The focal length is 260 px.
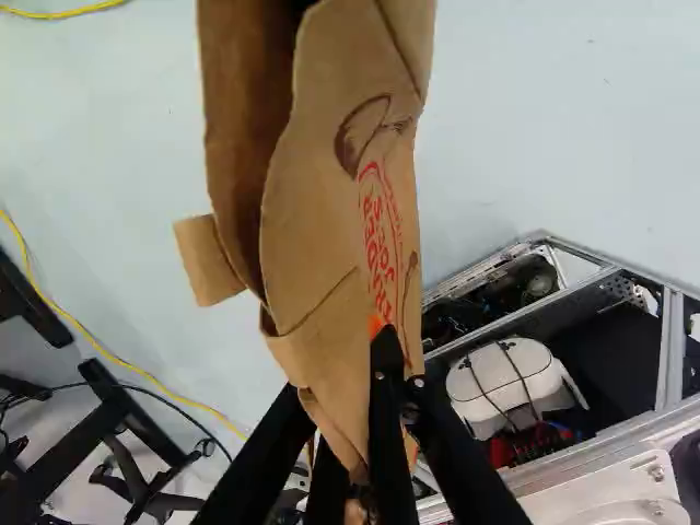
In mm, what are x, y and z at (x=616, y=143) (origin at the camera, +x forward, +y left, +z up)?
(632, -633, 323)

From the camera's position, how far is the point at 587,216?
2.289 ft

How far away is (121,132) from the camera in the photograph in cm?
68.8

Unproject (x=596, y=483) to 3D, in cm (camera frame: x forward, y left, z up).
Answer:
(24.6, -23.0, -20.6)

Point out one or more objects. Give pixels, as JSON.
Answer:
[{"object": "bag", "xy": [328, 186]}]

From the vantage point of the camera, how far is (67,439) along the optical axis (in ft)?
2.691

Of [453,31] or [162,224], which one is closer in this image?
[453,31]

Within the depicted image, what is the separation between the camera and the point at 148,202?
753 millimetres

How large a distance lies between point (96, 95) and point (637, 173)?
1.419 meters

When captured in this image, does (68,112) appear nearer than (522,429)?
No

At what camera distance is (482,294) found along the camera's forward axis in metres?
0.685

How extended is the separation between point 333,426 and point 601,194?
2.957 feet

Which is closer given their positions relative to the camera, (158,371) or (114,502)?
(158,371)

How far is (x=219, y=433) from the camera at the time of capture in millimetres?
1066

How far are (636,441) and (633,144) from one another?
2.448 feet

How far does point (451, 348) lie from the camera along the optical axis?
495 millimetres

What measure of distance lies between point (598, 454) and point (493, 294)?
444 mm

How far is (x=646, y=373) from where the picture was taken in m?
0.339
